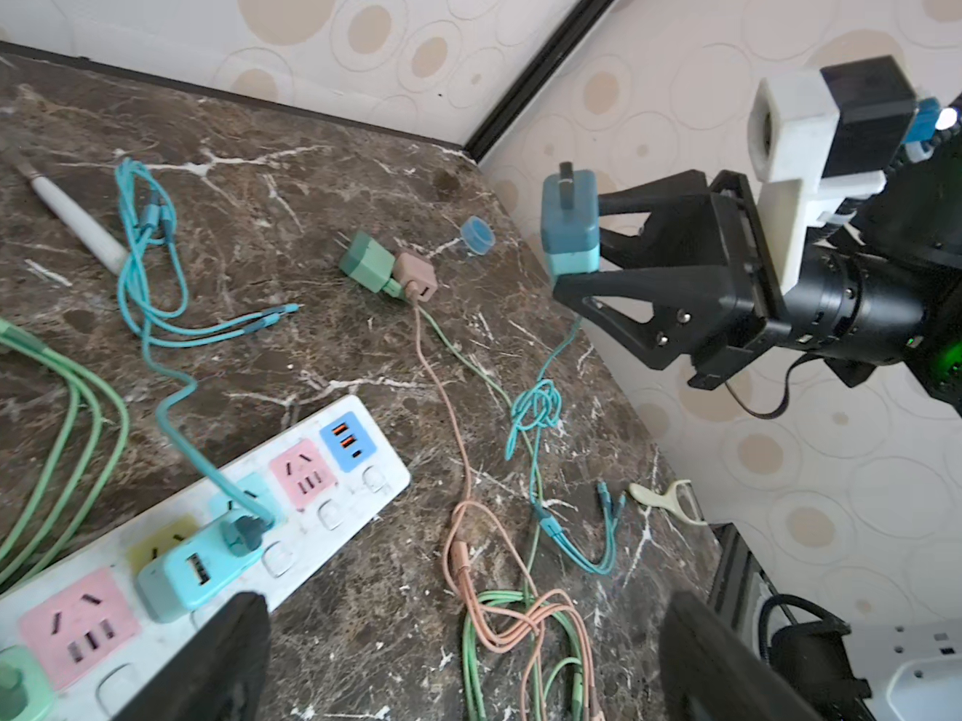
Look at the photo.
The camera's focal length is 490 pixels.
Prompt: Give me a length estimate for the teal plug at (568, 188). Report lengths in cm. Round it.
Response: 5 centimetres

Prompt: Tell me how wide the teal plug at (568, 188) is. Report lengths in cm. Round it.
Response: 3 centimetres

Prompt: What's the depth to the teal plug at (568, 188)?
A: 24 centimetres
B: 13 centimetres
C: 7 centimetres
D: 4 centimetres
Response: A

